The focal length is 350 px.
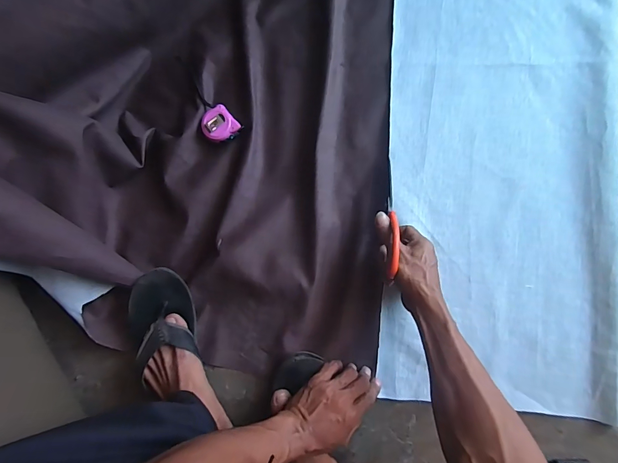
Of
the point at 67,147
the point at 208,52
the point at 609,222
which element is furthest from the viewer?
the point at 208,52

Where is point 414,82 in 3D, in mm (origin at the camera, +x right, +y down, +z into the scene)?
(174, -249, 583)

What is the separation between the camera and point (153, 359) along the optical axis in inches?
21.00

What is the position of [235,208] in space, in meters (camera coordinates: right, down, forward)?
(-0.123, -0.039, 0.577)

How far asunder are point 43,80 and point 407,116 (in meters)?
0.543

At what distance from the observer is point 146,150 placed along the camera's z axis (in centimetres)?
59.1

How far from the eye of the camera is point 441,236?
1.889 ft

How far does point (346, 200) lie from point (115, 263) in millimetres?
385

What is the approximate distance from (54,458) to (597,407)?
68.0cm

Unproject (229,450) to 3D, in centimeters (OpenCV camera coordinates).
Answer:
(-8.4, 22.8, 37.8)

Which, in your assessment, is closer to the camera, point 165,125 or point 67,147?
point 67,147

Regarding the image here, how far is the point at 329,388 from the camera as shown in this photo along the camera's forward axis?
1.663 feet

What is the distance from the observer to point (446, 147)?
0.579 meters

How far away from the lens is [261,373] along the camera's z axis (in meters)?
0.592

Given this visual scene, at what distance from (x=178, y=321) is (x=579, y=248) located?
0.621m

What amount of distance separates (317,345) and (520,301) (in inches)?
12.51

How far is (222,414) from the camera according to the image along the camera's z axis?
0.551 m

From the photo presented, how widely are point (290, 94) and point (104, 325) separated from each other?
0.505 metres

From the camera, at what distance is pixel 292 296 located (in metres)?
0.562

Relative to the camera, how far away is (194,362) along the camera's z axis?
1.772ft

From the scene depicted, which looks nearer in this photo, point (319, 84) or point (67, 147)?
point (67, 147)

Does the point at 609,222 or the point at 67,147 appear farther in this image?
the point at 609,222

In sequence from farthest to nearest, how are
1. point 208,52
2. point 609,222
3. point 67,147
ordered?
point 208,52
point 609,222
point 67,147
